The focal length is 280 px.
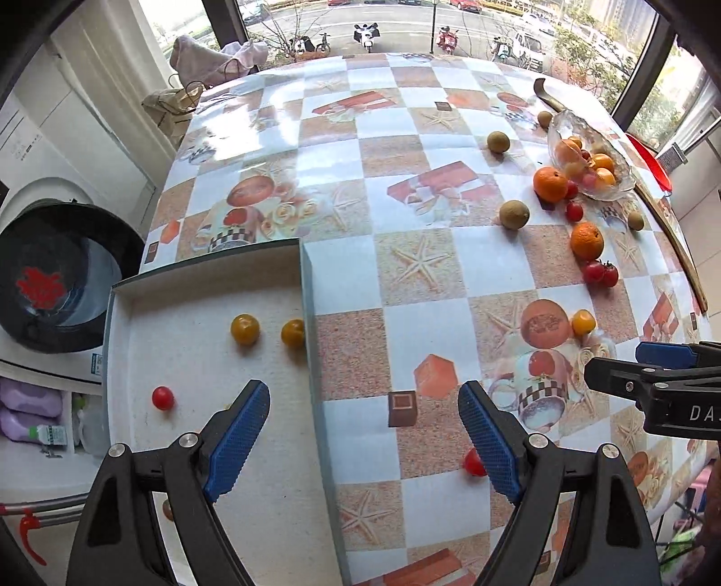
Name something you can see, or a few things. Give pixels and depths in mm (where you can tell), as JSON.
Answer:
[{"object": "stray red tomato", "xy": [474, 462]}, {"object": "box", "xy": [135, 293], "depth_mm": 209}]

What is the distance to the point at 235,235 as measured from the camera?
23.4 centimetres

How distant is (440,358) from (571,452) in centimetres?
13.2

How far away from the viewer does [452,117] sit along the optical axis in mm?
268

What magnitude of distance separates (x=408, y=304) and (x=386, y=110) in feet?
0.812

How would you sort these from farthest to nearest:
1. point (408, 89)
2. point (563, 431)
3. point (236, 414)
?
point (408, 89)
point (563, 431)
point (236, 414)

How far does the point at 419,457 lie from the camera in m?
0.172

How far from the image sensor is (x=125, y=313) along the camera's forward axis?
0.207m

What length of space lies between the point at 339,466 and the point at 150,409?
0.581 feet

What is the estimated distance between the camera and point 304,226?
0.756 ft

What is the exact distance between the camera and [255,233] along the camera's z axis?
232 mm

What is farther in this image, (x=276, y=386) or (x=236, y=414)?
(x=276, y=386)

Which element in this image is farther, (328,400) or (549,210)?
(549,210)

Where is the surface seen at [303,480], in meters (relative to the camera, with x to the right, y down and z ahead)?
(-0.042, 0.122, 0.166)

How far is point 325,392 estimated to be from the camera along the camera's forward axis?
0.190m

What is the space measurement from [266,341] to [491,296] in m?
0.176

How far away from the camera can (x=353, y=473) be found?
171 mm

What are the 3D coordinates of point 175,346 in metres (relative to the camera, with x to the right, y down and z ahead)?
(-0.164, 0.033, 0.201)
